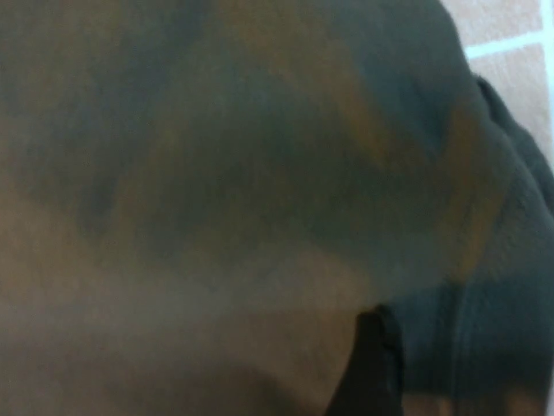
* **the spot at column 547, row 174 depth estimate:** 5in
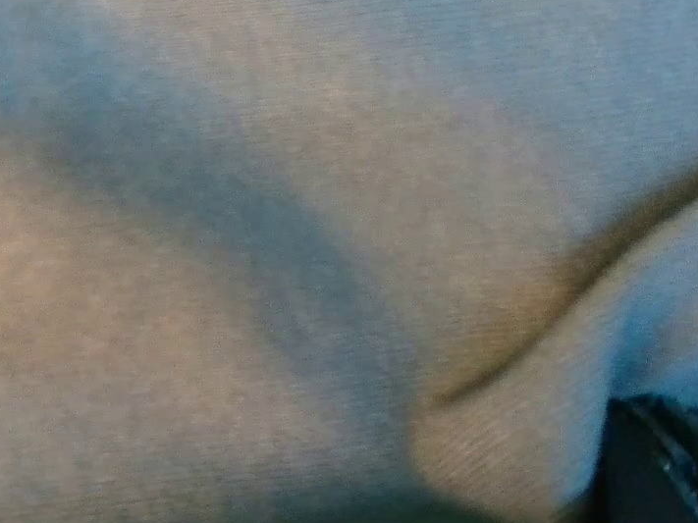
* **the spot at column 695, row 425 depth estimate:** 4in
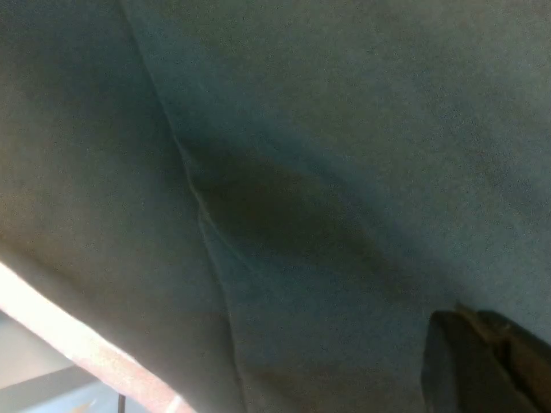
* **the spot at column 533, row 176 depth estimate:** 6in
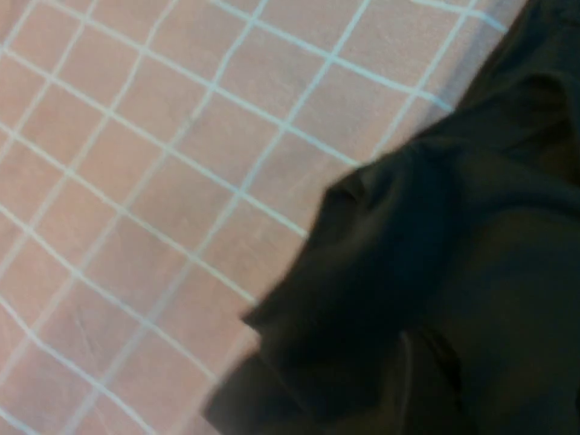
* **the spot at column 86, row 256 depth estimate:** 11in
